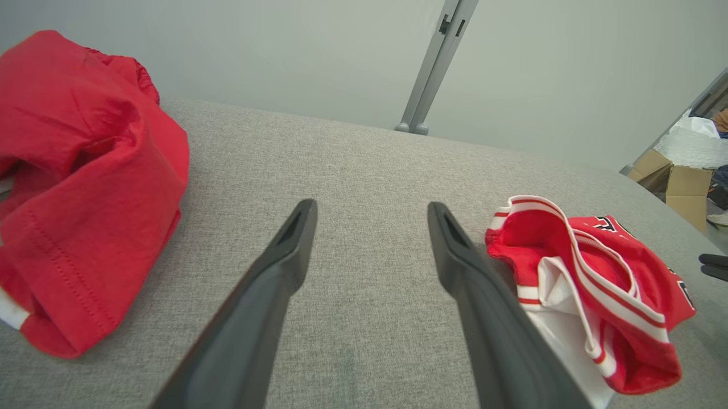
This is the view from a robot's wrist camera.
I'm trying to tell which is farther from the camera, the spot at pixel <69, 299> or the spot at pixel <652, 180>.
spot at pixel <652, 180>
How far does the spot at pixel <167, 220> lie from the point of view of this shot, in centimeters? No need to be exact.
15
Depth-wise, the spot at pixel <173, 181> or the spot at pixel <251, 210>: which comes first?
spot at pixel <173, 181>
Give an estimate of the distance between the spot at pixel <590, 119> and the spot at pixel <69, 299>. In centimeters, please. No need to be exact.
114
